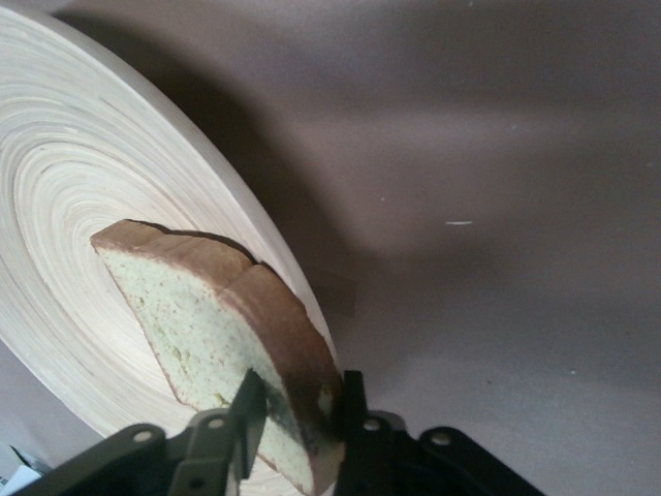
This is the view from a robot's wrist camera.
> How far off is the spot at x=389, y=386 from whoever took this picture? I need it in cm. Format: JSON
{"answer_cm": 20.4}
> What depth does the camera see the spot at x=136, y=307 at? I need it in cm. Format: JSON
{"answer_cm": 17.9}
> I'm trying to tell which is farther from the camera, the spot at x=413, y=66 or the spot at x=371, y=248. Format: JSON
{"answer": "spot at x=371, y=248"}
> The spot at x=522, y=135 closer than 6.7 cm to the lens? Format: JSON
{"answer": false}
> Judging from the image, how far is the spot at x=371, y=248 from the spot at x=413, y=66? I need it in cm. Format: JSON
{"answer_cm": 7.1}
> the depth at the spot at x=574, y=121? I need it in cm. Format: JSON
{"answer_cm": 11.5}
